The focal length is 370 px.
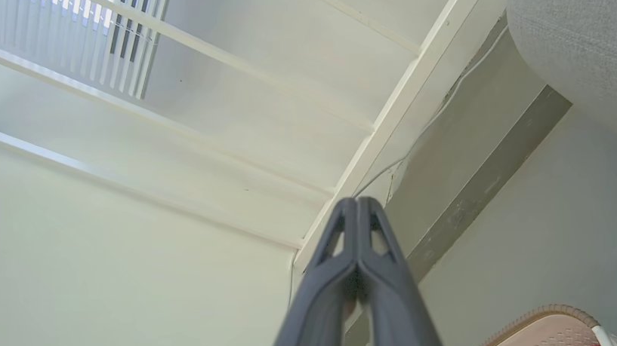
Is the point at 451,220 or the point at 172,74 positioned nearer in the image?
the point at 451,220

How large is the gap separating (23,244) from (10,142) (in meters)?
0.239

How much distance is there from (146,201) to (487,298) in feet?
2.635

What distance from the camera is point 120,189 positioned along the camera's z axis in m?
0.939

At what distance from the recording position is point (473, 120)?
777mm

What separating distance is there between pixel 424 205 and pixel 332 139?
0.354 meters

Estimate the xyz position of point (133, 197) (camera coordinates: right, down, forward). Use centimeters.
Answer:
(-42.7, 6.2, 94.6)

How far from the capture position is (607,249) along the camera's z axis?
46.5 centimetres

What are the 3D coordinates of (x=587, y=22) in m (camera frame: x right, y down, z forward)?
(0.206, -0.112, 0.251)

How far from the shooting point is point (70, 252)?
88.5 centimetres

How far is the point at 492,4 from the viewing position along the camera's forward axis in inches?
32.81

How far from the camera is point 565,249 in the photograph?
527mm

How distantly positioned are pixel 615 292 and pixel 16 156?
3.896 feet

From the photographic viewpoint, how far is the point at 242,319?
955mm

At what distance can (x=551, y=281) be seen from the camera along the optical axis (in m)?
0.529

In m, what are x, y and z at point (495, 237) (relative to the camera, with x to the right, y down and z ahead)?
(0.361, 0.125, 0.679)

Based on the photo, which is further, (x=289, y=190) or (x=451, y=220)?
(x=289, y=190)

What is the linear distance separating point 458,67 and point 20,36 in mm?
1048

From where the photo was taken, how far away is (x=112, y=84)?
3.139 feet

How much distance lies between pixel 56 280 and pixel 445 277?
0.864 m
